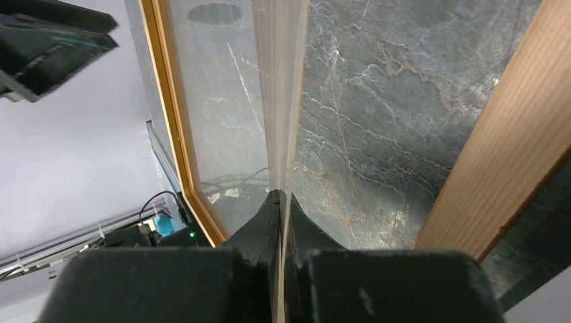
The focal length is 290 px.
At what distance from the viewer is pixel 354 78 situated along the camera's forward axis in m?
0.115

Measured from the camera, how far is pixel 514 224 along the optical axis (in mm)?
84

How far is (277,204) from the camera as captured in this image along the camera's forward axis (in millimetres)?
119

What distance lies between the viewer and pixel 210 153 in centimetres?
31.8

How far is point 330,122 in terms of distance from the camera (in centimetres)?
13.6

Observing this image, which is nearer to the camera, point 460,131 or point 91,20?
point 460,131

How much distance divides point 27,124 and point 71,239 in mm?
332

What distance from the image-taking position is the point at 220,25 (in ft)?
0.643

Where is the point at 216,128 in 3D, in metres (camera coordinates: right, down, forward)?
(-0.063, -0.032, 0.273)

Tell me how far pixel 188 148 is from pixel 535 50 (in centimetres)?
36.3

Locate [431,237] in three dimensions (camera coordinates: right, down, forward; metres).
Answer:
(0.053, 0.027, 0.105)

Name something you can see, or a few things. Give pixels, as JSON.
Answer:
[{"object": "clear pane", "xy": [276, 81]}]

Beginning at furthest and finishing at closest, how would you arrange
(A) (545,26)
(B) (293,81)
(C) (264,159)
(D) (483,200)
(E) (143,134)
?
(E) (143,134)
(C) (264,159)
(B) (293,81)
(D) (483,200)
(A) (545,26)

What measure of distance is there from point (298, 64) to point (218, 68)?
10.4 centimetres

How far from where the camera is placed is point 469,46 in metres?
0.078

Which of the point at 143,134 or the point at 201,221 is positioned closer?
the point at 201,221

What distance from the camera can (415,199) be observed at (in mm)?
110

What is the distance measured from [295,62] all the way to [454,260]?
0.408 feet
